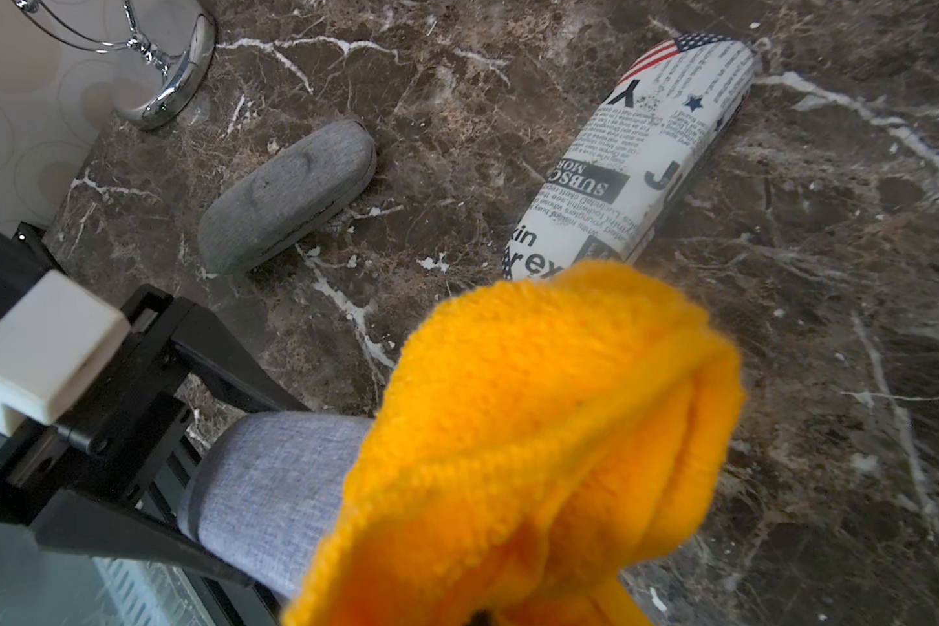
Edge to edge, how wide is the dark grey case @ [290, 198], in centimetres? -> Approximately 6.2 cm.
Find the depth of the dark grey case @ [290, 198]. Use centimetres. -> Approximately 32.2 cm.
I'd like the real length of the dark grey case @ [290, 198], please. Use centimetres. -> Approximately 16.6 cm.
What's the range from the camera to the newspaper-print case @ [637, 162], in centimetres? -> Approximately 21.6 cm.
